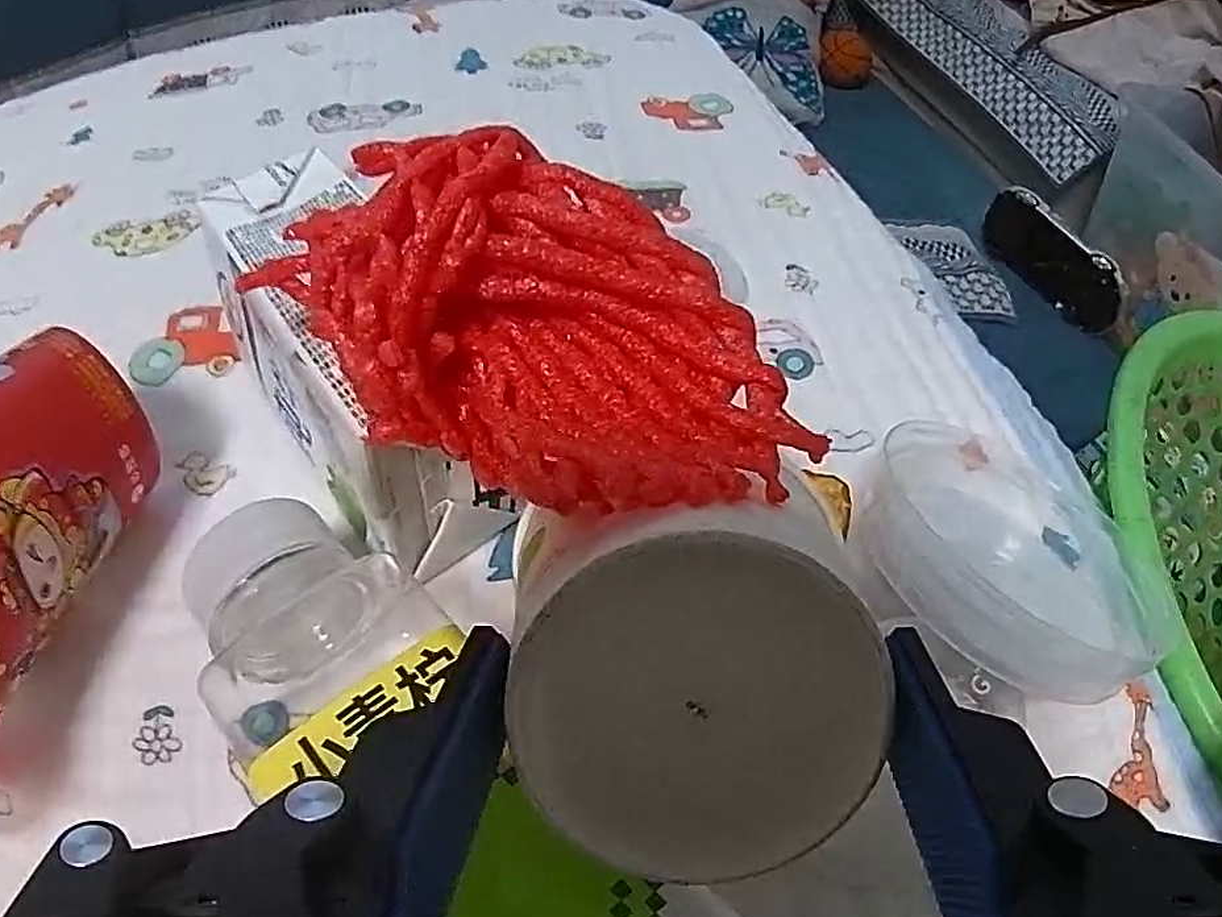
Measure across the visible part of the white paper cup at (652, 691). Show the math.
True span ≈ 5.0 cm
Opposite edges: (506, 711), (888, 660)
Span in the image = √((888 - 506)² + (711 - 660)²) = 385 px
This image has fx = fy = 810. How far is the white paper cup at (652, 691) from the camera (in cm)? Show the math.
Depth = focal length × true span / span in the image = 810 × 5.0 / 385 = 10.5 cm
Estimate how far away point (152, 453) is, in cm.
17.8
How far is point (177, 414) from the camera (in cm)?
21.5
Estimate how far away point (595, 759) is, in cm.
10.0
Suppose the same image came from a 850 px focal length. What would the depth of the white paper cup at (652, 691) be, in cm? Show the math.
Depth = focal length × true span / span in the image = 850 × 5.0 / 385 = 11.0 cm
